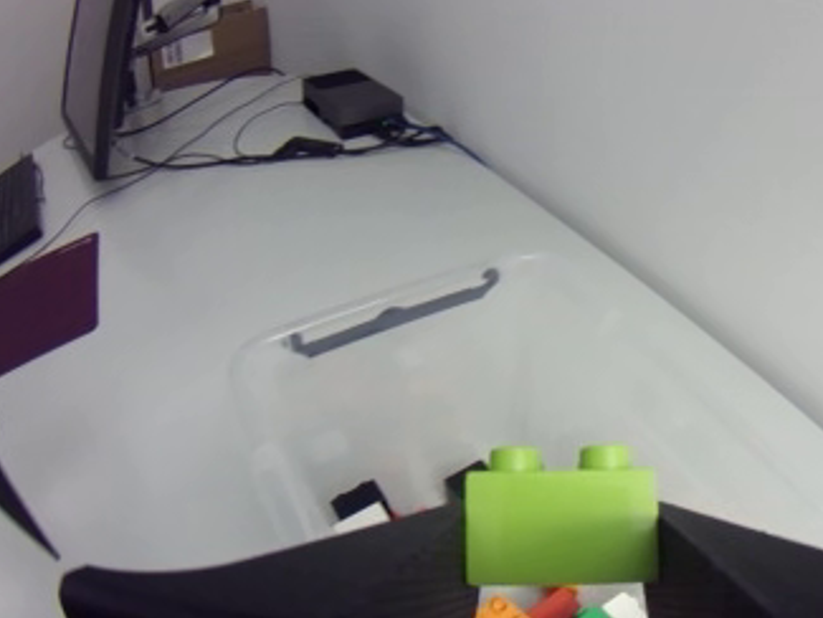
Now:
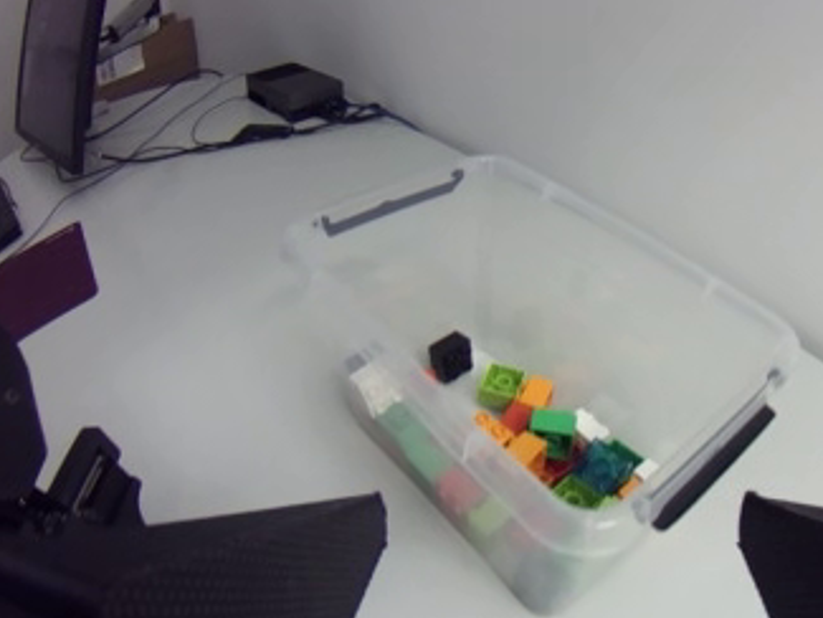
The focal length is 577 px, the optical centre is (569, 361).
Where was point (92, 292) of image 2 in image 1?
[91, 325]
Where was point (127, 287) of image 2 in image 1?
[128, 324]
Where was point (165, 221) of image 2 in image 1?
[183, 247]
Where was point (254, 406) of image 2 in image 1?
[236, 513]
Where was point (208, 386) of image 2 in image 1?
[190, 475]
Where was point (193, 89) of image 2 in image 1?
[250, 88]
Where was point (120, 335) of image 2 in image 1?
[109, 387]
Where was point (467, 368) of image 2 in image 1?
hidden
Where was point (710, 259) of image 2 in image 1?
[804, 370]
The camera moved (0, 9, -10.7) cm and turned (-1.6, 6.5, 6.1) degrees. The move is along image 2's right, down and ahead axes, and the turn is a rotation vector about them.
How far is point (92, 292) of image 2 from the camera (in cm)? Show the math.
Match in image 1: (91, 325)
Lens distortion: too large to triangulate
Depth by eye ~ 51.3 cm
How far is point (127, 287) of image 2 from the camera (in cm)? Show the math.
Match in image 1: (128, 324)
Lens distortion: too large to triangulate
Depth by eye ~ 53.0 cm
